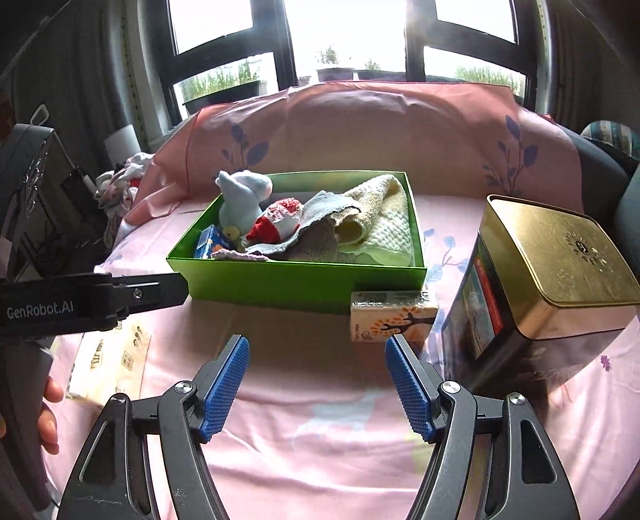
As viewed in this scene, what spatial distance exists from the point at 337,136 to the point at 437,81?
87.1 centimetres

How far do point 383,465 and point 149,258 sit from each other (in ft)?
1.463

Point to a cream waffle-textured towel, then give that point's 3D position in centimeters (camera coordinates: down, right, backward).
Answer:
(384,224), at (-5.3, 7.2, -25.6)

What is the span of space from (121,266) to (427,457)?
0.526 metres

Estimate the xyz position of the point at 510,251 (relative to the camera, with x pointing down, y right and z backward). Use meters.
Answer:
(-0.011, 0.099, -0.098)

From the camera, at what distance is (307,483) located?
0.444 feet

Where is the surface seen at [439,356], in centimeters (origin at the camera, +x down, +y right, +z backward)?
(7.7, 11.3, -20.2)

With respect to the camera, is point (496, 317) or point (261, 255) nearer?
point (496, 317)

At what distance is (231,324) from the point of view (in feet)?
0.840

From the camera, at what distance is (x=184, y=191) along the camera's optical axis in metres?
0.527

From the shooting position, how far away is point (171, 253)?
24.8 cm

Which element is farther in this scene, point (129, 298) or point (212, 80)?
point (212, 80)

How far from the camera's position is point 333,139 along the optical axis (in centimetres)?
43.5

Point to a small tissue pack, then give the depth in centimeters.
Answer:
(392, 316), 19.0 centimeters

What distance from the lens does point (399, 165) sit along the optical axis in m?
0.429

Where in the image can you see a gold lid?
(552, 256)

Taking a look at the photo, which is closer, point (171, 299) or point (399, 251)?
point (171, 299)

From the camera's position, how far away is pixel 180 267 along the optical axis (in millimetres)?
244

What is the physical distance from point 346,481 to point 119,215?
72.7 centimetres

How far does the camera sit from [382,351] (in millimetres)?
215
